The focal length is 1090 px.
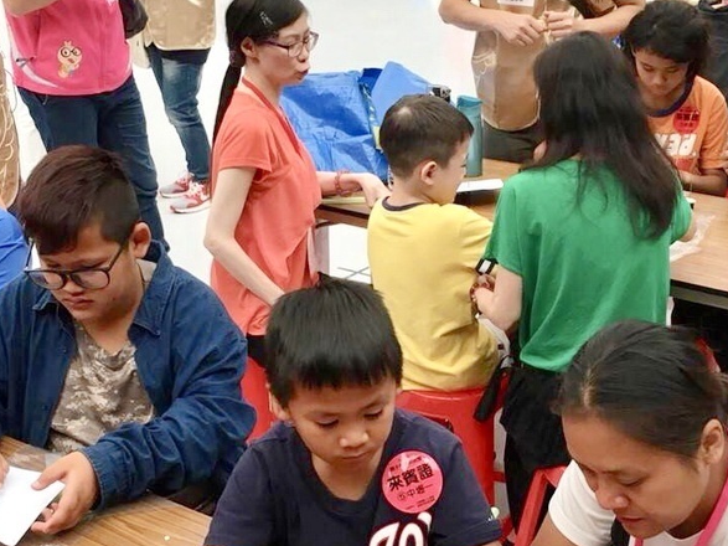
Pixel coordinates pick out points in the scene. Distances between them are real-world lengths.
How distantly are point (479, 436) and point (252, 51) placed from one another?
3.39 feet

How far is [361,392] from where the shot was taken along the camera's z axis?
1.36 m

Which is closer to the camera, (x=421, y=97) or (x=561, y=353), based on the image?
(x=561, y=353)

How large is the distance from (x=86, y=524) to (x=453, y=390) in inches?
40.8

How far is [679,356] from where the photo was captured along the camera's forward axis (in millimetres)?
1212

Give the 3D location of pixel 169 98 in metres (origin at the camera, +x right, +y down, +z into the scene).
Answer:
(-0.88, -0.79, 4.96)

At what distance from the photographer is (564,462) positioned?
2233 millimetres

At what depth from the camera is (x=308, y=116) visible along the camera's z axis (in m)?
3.27

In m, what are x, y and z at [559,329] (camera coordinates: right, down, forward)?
(0.39, 0.11, 2.18)

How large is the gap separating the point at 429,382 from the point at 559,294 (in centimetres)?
40

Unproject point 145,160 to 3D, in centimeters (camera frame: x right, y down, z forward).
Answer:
(-67, -35, 338)

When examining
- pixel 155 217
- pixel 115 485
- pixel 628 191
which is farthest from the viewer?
pixel 155 217

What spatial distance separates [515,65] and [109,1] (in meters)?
1.21

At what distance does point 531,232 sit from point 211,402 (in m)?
0.76

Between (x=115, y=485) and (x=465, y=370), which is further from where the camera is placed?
(x=465, y=370)

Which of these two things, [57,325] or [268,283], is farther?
[268,283]

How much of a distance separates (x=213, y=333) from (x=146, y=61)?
13.5 feet

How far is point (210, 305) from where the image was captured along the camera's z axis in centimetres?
176

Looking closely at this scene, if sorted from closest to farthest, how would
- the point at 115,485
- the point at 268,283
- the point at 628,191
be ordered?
1. the point at 115,485
2. the point at 628,191
3. the point at 268,283

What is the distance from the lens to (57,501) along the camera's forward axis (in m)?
1.52

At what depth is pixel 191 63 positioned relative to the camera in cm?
488

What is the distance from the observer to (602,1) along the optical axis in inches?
130

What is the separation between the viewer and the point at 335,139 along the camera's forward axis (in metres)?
3.25
